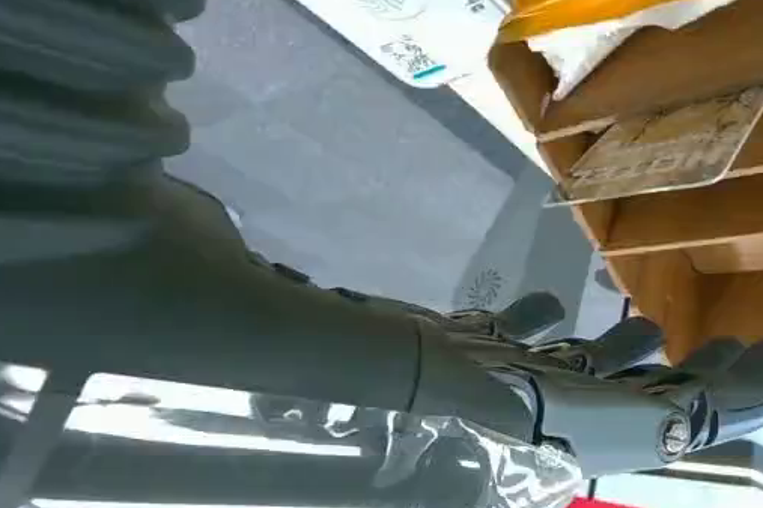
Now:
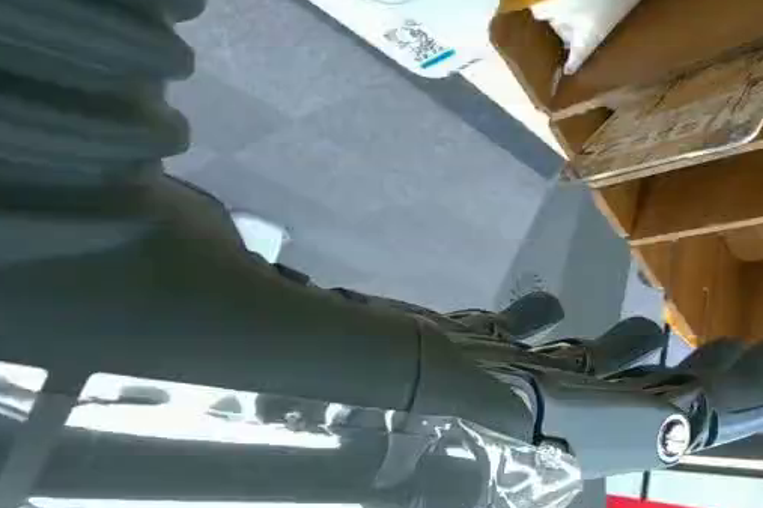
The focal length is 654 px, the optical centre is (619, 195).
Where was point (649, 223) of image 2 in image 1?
[621, 237]
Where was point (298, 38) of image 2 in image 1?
[265, 21]
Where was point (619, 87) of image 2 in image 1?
[602, 117]
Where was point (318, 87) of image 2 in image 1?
[282, 73]
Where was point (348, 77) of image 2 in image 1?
[314, 64]
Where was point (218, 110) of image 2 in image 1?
[175, 89]
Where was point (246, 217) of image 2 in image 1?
hidden
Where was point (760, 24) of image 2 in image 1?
[730, 73]
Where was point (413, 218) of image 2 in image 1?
[371, 209]
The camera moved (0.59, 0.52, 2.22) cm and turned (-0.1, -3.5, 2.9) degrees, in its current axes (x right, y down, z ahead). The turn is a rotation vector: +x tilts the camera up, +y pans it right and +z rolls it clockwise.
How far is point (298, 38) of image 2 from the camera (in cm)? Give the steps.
Match in image 1: (265, 21)
Lens distortion: small
Without the rotation = (265, 21) rotated by (0.1, 3.5, -2.9) degrees = (307, 42)
Parallax in x = 307 - 298 = 9 px, too small to triangulate
Estimated depth: about 155.4 cm
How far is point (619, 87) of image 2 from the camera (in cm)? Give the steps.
Match in image 1: (602, 117)
Lens distortion: small
Without the rotation = (602, 117) rotated by (0.1, 3.5, -2.9) degrees = (638, 116)
Parallax in y = 116 - 87 = 29 px
Pixels from centre = 116 - 195 = -79 px
Depth = (focal length * move down - pixels from centre * move ahead) / parallax = (654 * 0.52 - (-79) * 2.22) / 29 = (340.08 - (-175.38)) / 29 = 515.46 / 29 = 17.8 cm
